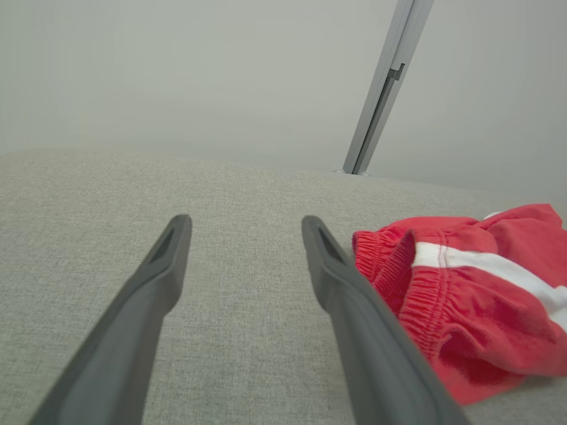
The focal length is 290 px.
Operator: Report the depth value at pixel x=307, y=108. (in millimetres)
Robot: 648
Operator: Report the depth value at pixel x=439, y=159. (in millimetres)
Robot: 747
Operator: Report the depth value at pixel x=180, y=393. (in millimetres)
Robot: 154
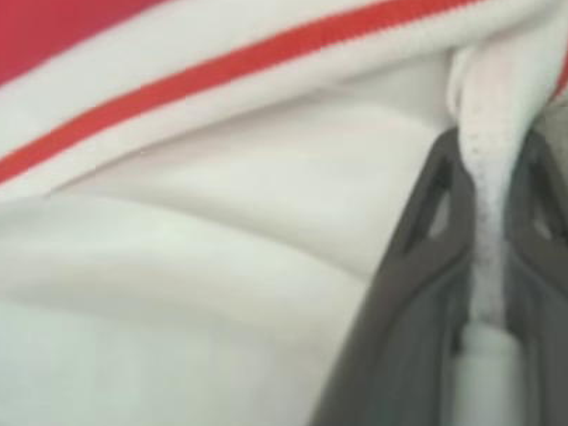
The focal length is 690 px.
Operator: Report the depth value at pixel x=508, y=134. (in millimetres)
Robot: 85
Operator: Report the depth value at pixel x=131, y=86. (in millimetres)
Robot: 106
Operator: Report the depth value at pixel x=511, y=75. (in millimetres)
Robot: 85
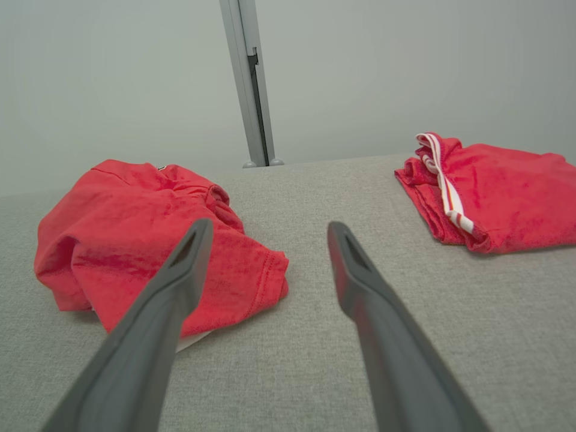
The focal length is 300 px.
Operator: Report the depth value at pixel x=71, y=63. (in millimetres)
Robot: 606
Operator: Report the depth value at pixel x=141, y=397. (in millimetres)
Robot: 52
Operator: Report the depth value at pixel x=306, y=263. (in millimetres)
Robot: 259
